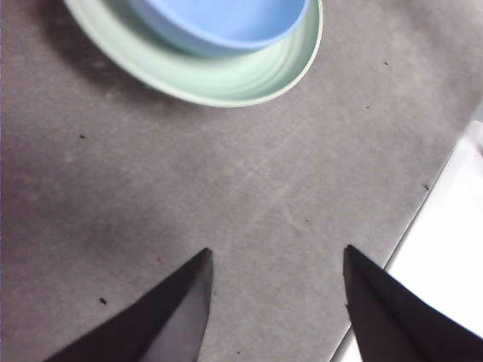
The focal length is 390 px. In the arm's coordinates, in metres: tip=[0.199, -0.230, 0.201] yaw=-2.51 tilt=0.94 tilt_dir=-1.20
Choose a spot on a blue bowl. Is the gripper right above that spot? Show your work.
Blue bowl: pixel (213, 7)
Spot straight below the gripper: (196, 333)
Offset right in the picture: about -0.020 m (as if seen from straight overhead; perspective puts the point's pixel right of the landing spot)
Offset up in the picture: about 0.271 m
Picture right, in the arm's axes = (cos(yaw), sin(yaw)) = (cos(-2.51), sin(-2.51)) = (-0.807, -0.590)
Picture up, in the arm's axes = (-sin(yaw), cos(yaw)) = (0.590, -0.807)
Move = offset right * picture right + offset up * picture up = -0.020 * (-0.807, -0.590) + 0.271 * (0.590, -0.807) = (0.176, -0.207) m
New position = tip + move = (0.199, -0.230) + (0.176, -0.207) = (0.375, -0.437) m
Length of the move = sqrt(0.176^2 + (-0.207)^2) = 0.272 m
Lined up (within 0.02 m)? 0.272 >= 0.02, so no
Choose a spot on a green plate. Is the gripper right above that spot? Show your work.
Green plate: pixel (251, 78)
Spot straight below the gripper: (196, 333)
Offset right in the picture: about 0.023 m
Offset up in the picture: about 0.216 m
Picture right, in the arm's axes = (cos(yaw), sin(yaw)) = (cos(-2.51), sin(-2.51)) = (-0.807, -0.590)
Picture up, in the arm's axes = (-sin(yaw), cos(yaw)) = (0.590, -0.807)
Move = offset right * picture right + offset up * picture up = 0.023 * (-0.807, -0.590) + 0.216 * (0.590, -0.807) = (0.109, -0.188) m
New position = tip + move = (0.199, -0.230) + (0.109, -0.188) = (0.308, -0.418) m
Length of the move = sqrt(0.109^2 + (-0.188)^2) = 0.217 m
Lined up (within 0.02 m)? 0.217 >= 0.02, so no
